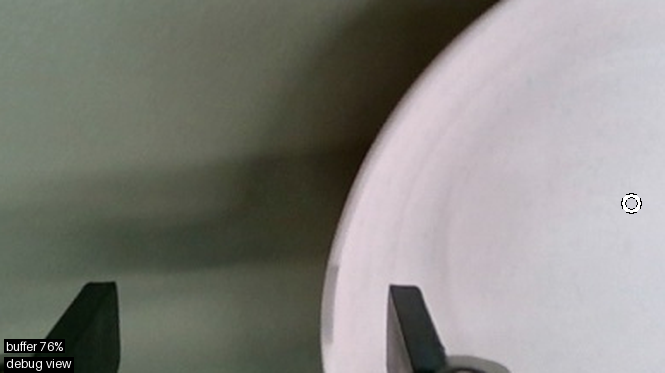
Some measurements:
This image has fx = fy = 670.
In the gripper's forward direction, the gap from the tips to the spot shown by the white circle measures 47 millimetres.
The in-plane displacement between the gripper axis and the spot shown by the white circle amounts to 117 millimetres to the right and 22 millimetres up.
